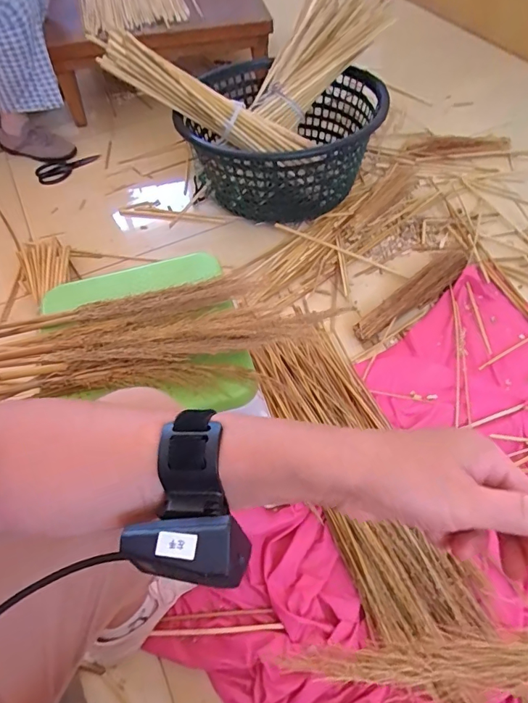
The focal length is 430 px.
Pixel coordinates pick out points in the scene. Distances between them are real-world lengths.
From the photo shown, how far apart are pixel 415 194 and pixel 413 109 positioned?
1.654 feet

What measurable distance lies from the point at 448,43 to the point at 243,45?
640 mm

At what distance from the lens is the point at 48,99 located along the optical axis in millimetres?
1274

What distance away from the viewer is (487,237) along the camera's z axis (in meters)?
1.062

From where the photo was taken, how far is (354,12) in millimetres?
1054

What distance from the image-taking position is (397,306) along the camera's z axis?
90.2 centimetres

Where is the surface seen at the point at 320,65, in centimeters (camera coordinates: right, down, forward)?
(14.0, -71.5, 108.6)

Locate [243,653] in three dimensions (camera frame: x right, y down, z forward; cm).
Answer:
(-2.8, 41.3, 59.4)

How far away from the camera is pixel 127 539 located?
0.245m

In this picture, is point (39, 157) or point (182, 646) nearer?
point (182, 646)

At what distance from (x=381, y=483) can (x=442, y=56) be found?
5.304 feet

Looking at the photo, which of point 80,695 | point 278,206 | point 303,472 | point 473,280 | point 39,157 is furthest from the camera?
point 39,157

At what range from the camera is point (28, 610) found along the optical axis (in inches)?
10.99

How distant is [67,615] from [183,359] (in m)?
0.246

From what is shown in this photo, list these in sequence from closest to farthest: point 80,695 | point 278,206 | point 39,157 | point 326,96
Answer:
point 80,695 → point 278,206 → point 326,96 → point 39,157

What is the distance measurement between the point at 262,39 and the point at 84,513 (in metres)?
1.492

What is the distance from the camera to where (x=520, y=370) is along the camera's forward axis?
84.2 cm

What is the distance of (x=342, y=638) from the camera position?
0.597 meters

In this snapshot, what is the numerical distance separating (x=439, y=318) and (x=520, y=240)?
0.347 meters

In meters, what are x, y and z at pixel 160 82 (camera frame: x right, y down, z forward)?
(-0.229, -0.596, 0.964)

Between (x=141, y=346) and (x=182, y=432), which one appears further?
(x=141, y=346)

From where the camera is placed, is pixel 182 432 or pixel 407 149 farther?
pixel 407 149

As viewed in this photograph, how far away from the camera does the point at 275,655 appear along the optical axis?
1.935 ft
